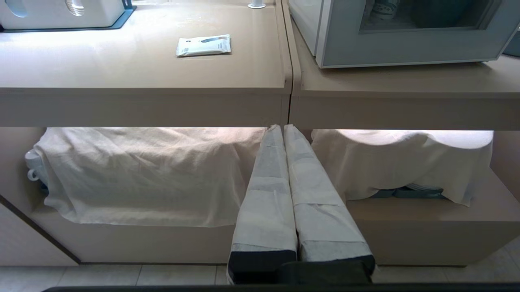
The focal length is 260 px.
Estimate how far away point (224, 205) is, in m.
0.840
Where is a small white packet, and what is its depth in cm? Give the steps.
Position in the image: (203, 45)
Opposite edges: (176, 48), (230, 43)
Size in pixels = sqrt((230 - 176)**2 + (48 - 43)**2) = 54 px
Real size ~ 12.4 cm
Depth = focal length * real size / size in pixels = 260 * 12.4 / 54 = 59.7 cm
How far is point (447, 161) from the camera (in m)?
0.766
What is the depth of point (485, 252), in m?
1.014
